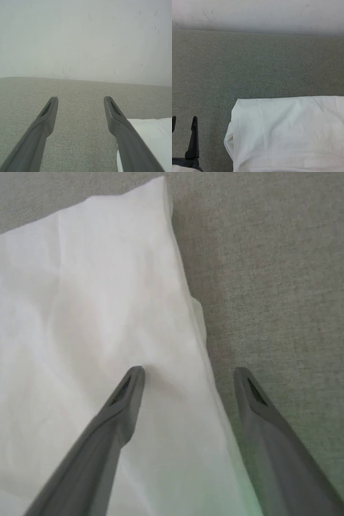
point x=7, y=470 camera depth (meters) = 0.14
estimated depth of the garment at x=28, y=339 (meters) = 0.15
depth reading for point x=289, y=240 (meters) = 0.12
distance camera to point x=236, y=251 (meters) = 0.12
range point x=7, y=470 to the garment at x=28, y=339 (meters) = 0.08
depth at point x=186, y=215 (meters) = 0.14
